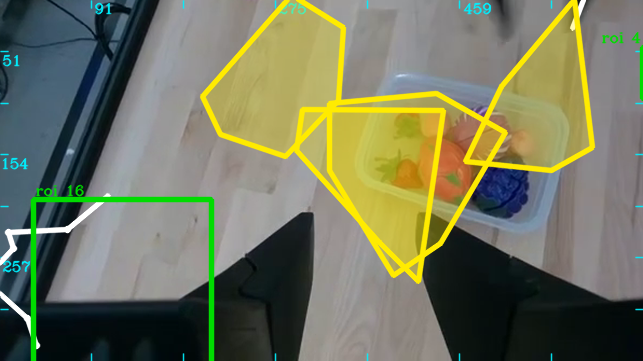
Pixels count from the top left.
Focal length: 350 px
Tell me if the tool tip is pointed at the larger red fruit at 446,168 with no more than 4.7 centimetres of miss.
no

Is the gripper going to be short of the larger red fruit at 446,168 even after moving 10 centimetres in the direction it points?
yes

